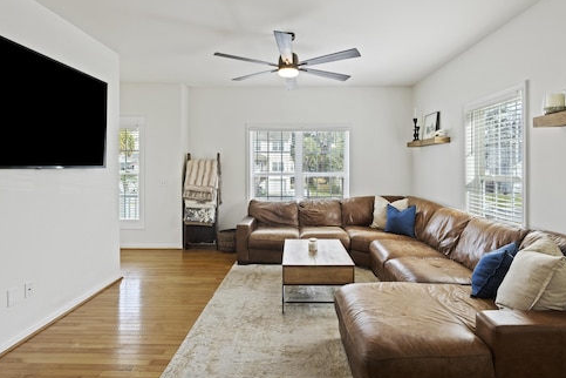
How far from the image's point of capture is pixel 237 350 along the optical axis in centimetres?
278

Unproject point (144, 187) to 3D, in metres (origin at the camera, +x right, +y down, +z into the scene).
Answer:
(-2.18, -0.04, 6.06)

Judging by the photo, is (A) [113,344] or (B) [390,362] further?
(A) [113,344]

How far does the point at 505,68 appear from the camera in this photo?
134 inches

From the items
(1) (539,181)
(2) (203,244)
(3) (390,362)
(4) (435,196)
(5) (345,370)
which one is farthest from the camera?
(2) (203,244)

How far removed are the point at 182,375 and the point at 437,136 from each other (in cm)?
391

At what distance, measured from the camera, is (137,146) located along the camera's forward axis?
607 centimetres

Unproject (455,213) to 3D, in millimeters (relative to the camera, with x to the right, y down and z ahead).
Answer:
(1889, 258, 4156)

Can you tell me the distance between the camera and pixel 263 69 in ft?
16.5

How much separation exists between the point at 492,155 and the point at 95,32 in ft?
13.4

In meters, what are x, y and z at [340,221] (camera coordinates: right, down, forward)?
(0.88, 0.48, 5.82)

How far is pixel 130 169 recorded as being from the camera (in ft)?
20.0

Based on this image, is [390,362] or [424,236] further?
[424,236]

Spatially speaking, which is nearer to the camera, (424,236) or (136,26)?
(136,26)

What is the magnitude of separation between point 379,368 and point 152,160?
5038 millimetres

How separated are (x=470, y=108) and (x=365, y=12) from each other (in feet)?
6.00

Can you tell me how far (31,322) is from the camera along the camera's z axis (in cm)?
308

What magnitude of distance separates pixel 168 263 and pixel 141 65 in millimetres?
2629

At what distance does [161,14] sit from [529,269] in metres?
3.29

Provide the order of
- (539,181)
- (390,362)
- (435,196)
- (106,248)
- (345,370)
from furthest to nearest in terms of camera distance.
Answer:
1. (435,196)
2. (106,248)
3. (539,181)
4. (345,370)
5. (390,362)

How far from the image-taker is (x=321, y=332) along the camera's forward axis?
10.0ft

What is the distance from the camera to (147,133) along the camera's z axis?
6.01 m

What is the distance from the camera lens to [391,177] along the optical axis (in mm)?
6268
